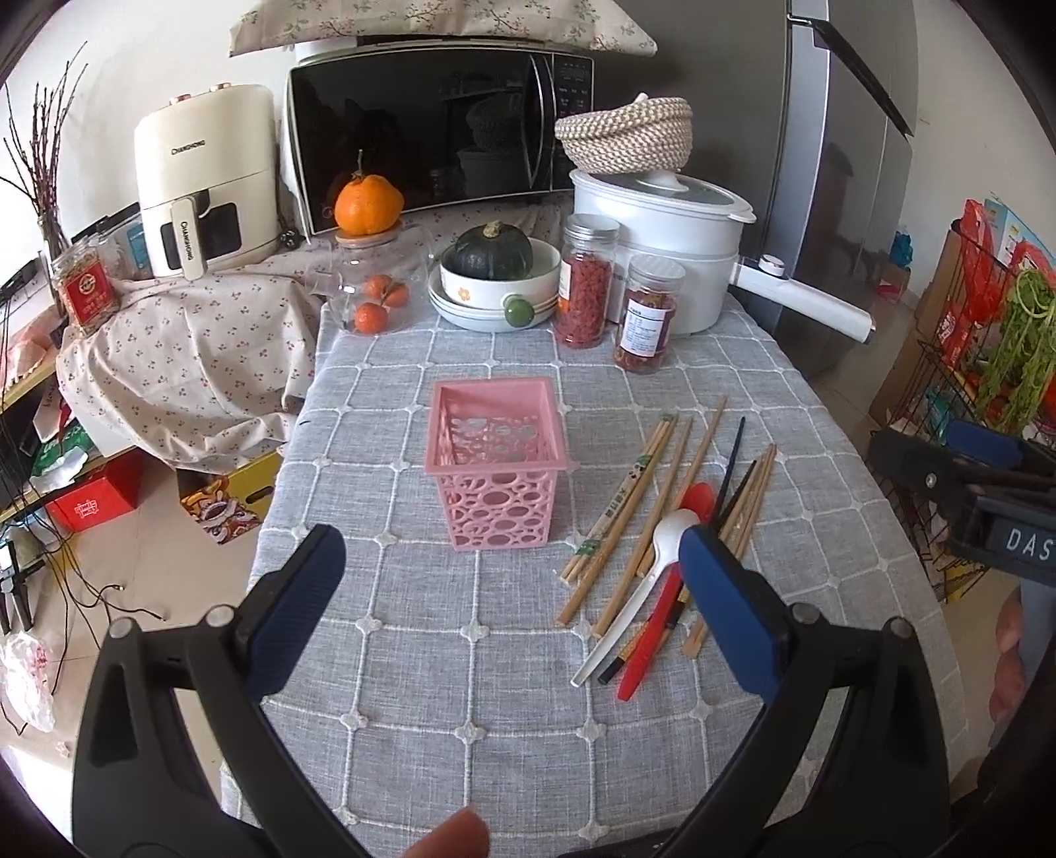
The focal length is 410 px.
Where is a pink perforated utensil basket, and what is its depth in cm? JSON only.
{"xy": [503, 487], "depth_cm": 22.8}
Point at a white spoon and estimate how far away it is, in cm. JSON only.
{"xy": [672, 525], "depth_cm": 27.4}
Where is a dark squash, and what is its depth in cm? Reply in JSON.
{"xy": [493, 251], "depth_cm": 43.9}
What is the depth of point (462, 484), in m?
0.226
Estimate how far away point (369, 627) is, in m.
0.234
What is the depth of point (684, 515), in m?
0.285
